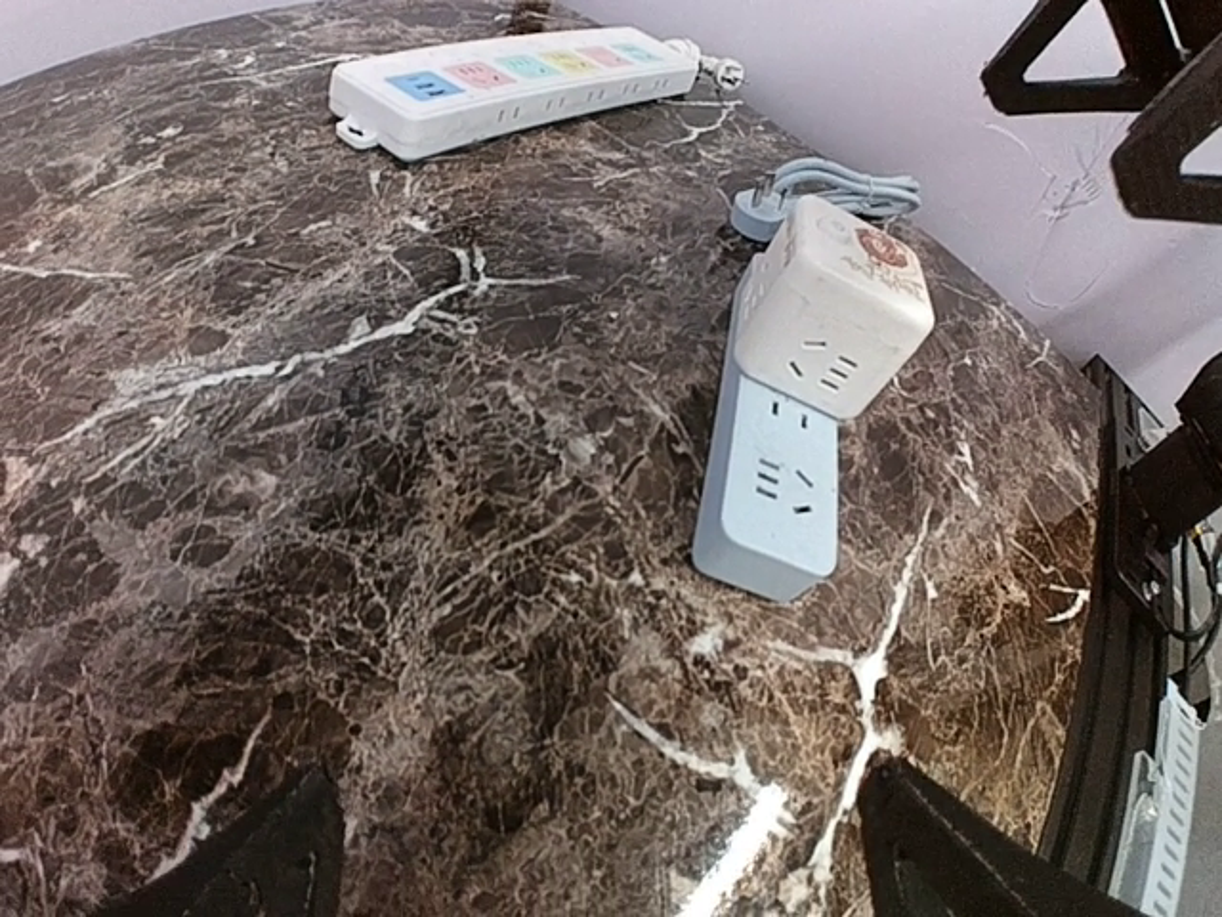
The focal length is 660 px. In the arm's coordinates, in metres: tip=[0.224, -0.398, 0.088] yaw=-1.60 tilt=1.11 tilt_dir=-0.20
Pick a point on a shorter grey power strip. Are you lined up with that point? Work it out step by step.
Shorter grey power strip: pixel (766, 524)
Going straight down, the gripper lands at: (514, 842)
Error right in the image ≈ 0.070 m
Error up in the image ≈ 0.095 m
Image right, in the arm's axes = (cos(yaw), sin(yaw)) = (cos(-1.60), sin(-1.60)) = (-0.029, -1.000)
Image up, in the arm's axes = (-sin(yaw), cos(yaw)) = (1.000, -0.029)
Move = error right × image right + error up × image up = 0.070 × (-0.029, -1.000) + 0.095 × (1.000, -0.029) = (0.093, -0.073) m
New position = tip + move = (0.224, -0.398) + (0.093, -0.073) = (0.317, -0.471) m
Distance to move = √(0.093² + (-0.073)²) = 0.118 m
Lined up (within 0.02 m)? 0.118 ≥ 0.02, so no
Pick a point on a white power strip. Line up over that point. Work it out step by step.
White power strip: pixel (837, 316)
Going straight down, the gripper lands at: (514, 842)
Error right in the image ≈ 0.086 m
Error up in the image ≈ 0.152 m
Image right, in the arm's axes = (cos(yaw), sin(yaw)) = (cos(-1.60), sin(-1.60)) = (-0.029, -1.000)
Image up, in the arm's axes = (-sin(yaw), cos(yaw)) = (1.000, -0.029)
Move = error right × image right + error up × image up = 0.086 × (-0.029, -1.000) + 0.152 × (1.000, -0.029) = (0.150, -0.090) m
New position = tip + move = (0.224, -0.398) + (0.150, -0.090) = (0.374, -0.488) m
Distance to move = √(0.150² + (-0.090)²) = 0.175 m
Lined up to begin with (within 0.02 m)? 0.175 ≥ 0.02, so no
